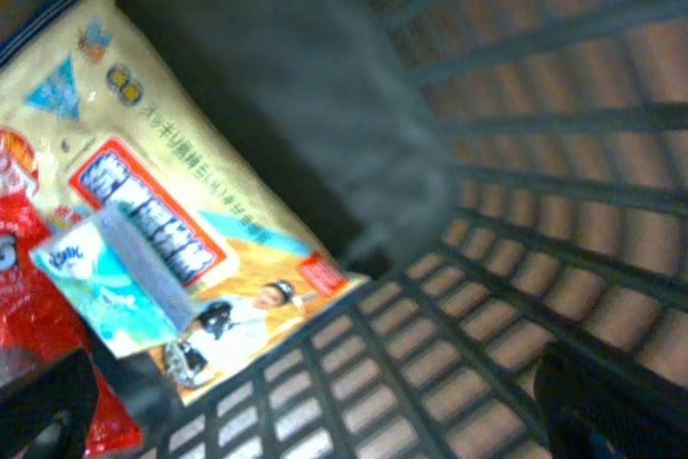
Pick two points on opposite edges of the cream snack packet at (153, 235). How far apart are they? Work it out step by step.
True span ≈ 22.1 cm
Opposite edges: (0, 48), (253, 358)
Span in pixels = √((253 - 0)² + (358 - 48)²) = 400 px
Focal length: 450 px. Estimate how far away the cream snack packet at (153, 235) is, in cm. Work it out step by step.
Distance = focal length × true span / span in pixels = 450 × 22.1 / 400 = 24.9 cm
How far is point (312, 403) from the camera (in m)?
0.231
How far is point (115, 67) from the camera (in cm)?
22.9
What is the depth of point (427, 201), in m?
0.302
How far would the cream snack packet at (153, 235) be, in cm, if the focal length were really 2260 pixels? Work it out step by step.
Distance = focal length × true span / span in pixels = 2260 × 22.1 / 400 = 124.9 cm
